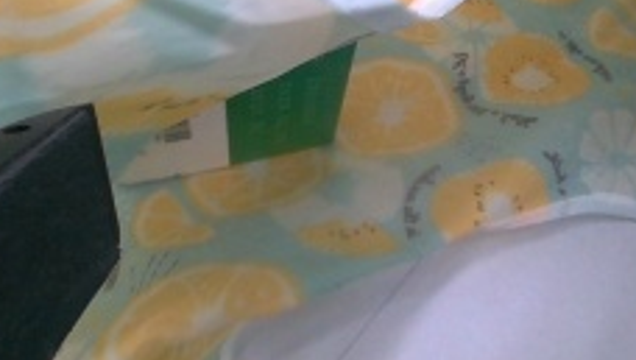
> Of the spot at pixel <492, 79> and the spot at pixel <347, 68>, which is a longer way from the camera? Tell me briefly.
The spot at pixel <492, 79>, I'd say.
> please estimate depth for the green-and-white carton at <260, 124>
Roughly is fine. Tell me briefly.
Close to 8 inches.
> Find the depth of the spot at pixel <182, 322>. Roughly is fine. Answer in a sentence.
It's roughly 7 inches from the lens.
